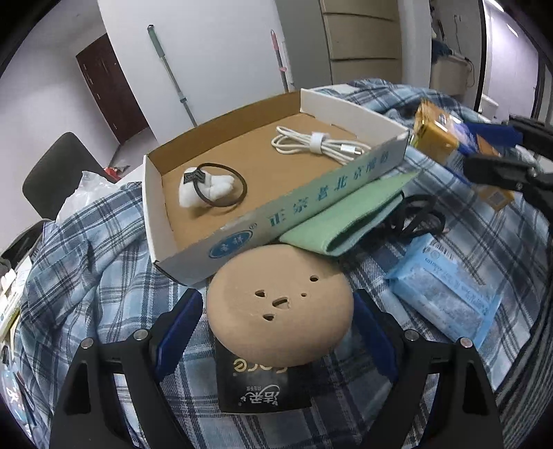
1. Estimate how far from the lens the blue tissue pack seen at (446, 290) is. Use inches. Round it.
3
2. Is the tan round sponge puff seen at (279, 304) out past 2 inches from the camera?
yes
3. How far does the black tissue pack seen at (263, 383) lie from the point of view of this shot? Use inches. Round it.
3
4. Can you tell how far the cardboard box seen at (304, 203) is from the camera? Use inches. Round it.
6
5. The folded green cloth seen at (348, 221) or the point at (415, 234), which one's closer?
folded green cloth seen at (348, 221)
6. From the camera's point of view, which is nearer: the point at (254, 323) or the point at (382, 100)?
point at (254, 323)
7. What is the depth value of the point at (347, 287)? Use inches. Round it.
4
